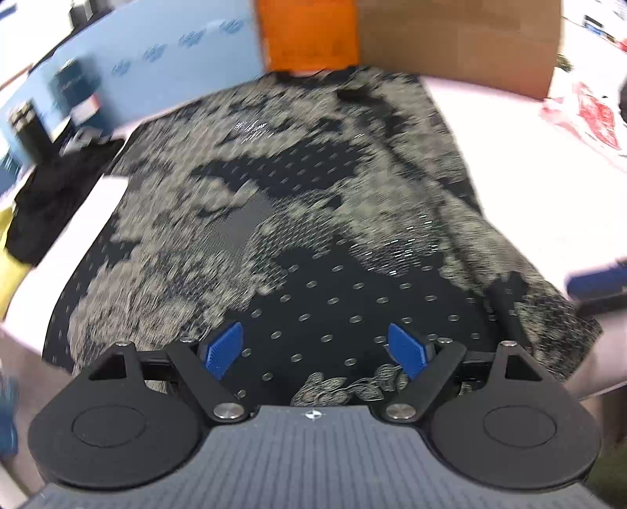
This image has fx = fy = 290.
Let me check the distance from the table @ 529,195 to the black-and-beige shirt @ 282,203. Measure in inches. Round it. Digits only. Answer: 10
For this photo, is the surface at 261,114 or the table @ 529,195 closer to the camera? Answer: table @ 529,195
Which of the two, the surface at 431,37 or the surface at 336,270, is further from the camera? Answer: surface at 431,37
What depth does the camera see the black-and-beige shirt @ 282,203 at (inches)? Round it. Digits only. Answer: 11
